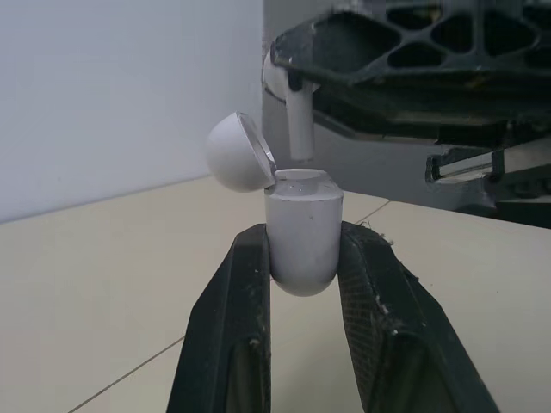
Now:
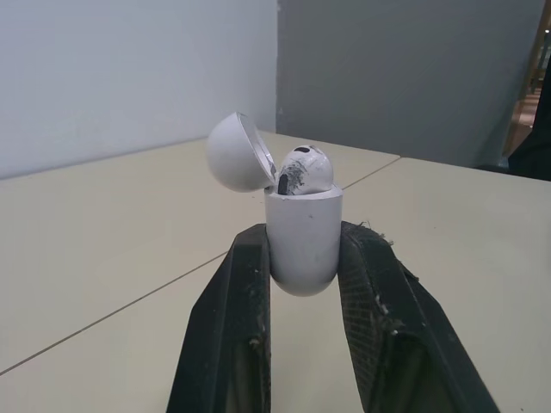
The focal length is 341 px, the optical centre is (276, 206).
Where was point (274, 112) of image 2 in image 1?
hidden
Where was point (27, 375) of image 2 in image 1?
out of view
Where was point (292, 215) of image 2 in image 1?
moved
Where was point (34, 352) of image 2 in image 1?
out of view
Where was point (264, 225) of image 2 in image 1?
on the gripper
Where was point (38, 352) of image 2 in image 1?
out of view
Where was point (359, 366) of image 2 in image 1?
on the gripper
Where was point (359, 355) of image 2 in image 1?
on the gripper
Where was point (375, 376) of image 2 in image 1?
on the gripper
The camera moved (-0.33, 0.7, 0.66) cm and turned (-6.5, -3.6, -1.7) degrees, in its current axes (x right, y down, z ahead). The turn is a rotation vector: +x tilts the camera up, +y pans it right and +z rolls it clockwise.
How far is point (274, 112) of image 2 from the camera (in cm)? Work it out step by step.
In image 1: hidden, so can't triangulate
Estimated depth ~ 91.9 cm
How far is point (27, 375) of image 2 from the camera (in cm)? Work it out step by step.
In image 1: out of view, so can't triangulate
Estimated depth ~ 18.3 cm
